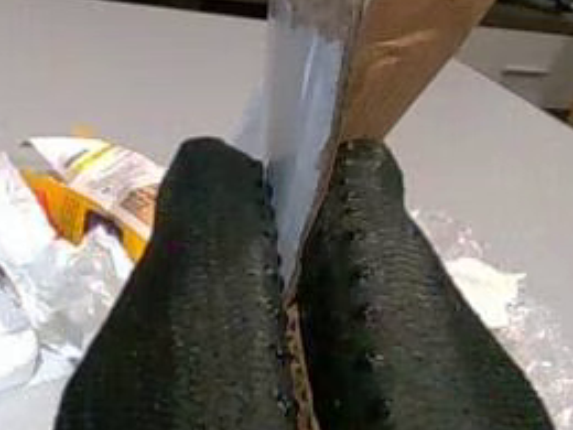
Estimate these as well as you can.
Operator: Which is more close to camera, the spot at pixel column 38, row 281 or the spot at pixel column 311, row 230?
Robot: spot at pixel column 311, row 230
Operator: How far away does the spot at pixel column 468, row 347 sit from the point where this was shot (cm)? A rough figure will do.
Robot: 7
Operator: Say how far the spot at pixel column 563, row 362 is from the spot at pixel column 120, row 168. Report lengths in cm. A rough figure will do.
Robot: 21
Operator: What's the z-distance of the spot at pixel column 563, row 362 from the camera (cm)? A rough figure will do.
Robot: 41
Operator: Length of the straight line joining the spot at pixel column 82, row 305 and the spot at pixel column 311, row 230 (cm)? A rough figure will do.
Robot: 24
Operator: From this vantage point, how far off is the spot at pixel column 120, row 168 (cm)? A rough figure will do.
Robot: 40
